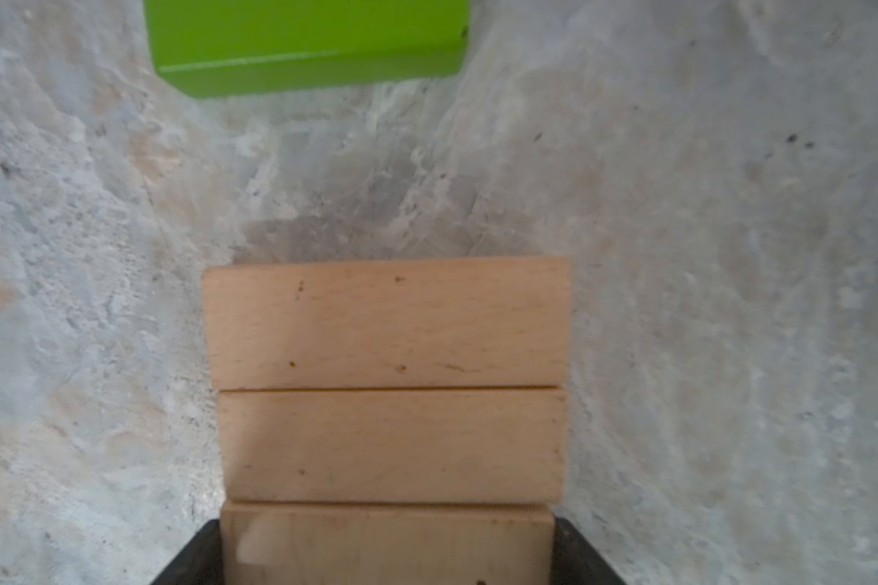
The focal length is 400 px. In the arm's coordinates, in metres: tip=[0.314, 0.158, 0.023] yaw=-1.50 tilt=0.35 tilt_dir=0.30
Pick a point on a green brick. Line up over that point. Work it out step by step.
Green brick: pixel (307, 6)
Where the gripper would land: (382, 544)
Offset right in the image ≈ -0.014 m
Offset up in the image ≈ 0.105 m
Image right, in the arm's axes = (cos(yaw), sin(yaw)) = (cos(-1.50), sin(-1.50)) = (0.071, -0.997)
Image up, in the arm's axes = (-sin(yaw), cos(yaw)) = (0.997, 0.071)
Move = offset right × image right + offset up × image up = -0.014 × (0.071, -0.997) + 0.105 × (0.997, 0.071) = (0.104, 0.021) m
Goal = tip + move = (0.314, 0.158) + (0.104, 0.021) = (0.418, 0.179) m
Distance to move = √(0.104² + 0.021²) = 0.106 m
Already lined up (within 0.02 m)? 0.106 ≥ 0.02, so no
